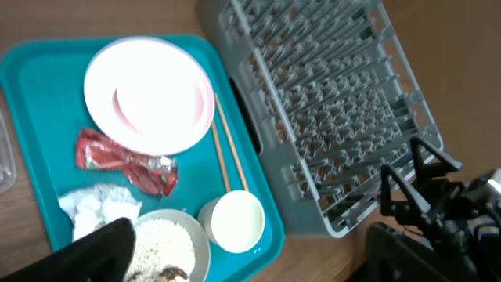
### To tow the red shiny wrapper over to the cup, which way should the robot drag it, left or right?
Right

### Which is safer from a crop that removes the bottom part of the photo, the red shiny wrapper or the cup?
The red shiny wrapper

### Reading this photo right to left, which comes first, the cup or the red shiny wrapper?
The cup

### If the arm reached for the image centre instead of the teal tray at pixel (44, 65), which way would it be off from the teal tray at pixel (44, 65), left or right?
Right

